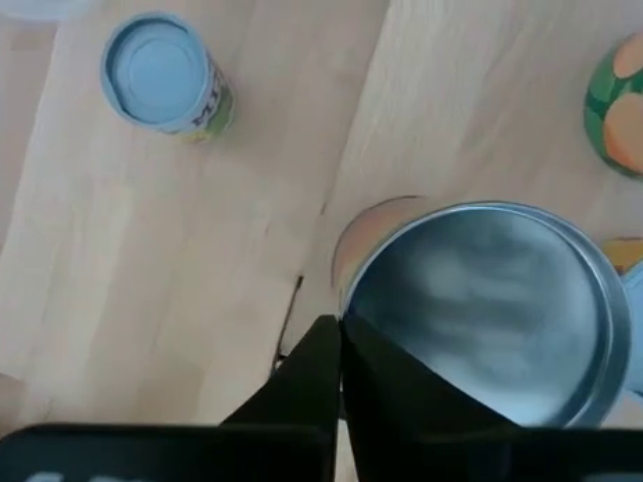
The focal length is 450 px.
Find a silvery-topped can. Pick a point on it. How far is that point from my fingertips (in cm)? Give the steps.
Where the fingertips would meet: pixel (335, 332), depth ≈ 11.0 cm
Silvery-topped can: pixel (165, 84), depth ≈ 26.3 cm
Forward = object depth - fingertip depth = 26.3 - 11.0 = 15.3 cm
Right of the fingertips ≈ -8.5 cm
Down from the fingertips ≈ -11.9 cm
Straight-line distance = √(forward² + right² + down²) = √(15.3² + (-8.5)² + (-11.9)²) = 21.2 cm
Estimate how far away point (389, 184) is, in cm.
19.8
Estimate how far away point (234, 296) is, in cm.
35.8
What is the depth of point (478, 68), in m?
0.19
